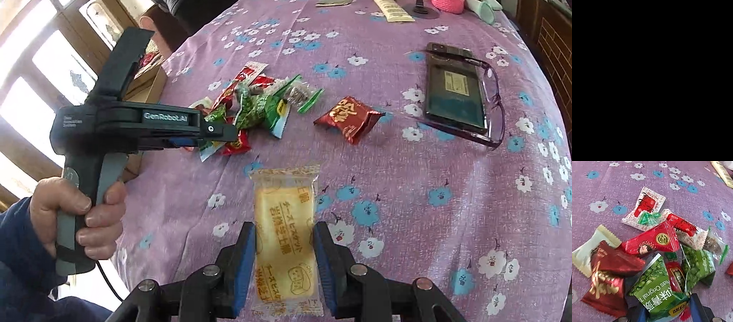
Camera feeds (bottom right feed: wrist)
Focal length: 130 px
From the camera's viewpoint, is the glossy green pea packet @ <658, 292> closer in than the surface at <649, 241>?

Yes.

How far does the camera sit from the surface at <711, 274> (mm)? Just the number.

132

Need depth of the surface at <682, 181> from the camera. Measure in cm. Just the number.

23.2

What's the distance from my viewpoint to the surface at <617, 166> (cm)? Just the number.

21.0

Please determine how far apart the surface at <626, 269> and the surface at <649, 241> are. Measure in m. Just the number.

0.036

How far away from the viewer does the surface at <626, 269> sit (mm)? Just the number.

107

